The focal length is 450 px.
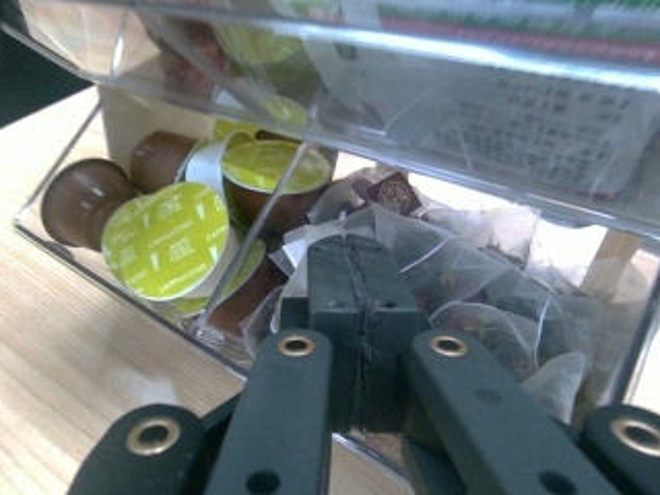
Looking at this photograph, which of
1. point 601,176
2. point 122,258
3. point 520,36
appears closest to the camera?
point 520,36

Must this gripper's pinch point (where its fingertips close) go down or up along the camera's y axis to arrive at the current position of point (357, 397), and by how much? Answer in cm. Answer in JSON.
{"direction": "down", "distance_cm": 2.0}

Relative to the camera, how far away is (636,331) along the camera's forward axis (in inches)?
4.90

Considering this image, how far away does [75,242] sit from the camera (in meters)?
0.224

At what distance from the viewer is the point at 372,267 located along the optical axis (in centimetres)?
10.0

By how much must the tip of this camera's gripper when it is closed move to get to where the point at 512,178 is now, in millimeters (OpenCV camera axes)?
(48, -26, 14)

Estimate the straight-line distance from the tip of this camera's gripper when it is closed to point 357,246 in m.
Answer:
0.013

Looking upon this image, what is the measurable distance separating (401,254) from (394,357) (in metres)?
0.109

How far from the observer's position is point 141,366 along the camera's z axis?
0.244 m

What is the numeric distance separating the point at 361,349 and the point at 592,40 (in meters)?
0.069

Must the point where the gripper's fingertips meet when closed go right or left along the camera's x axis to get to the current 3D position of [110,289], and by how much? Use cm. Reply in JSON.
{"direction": "left", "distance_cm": 9.5}

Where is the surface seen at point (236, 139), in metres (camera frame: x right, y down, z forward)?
(-0.049, -0.057, 0.233)

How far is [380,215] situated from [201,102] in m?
0.089

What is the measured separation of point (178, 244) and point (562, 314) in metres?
0.150

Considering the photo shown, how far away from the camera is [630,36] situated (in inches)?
3.10

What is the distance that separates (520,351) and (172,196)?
15.0 cm

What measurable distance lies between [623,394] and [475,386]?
0.064 meters

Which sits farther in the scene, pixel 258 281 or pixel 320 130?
pixel 258 281

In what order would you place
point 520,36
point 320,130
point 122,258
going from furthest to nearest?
1. point 122,258
2. point 320,130
3. point 520,36

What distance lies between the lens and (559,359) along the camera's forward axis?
0.141 metres

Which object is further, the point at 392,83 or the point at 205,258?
the point at 205,258

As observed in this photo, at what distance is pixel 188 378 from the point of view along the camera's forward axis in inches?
9.35

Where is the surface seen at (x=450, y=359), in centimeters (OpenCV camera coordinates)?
(1.8, 1.7, 6.8)

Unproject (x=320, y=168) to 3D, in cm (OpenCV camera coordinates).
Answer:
(-0.5, -3.8, 21.6)

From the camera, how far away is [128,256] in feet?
0.616

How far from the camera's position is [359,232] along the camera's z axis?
0.195 meters

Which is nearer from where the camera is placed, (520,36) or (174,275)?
(520,36)
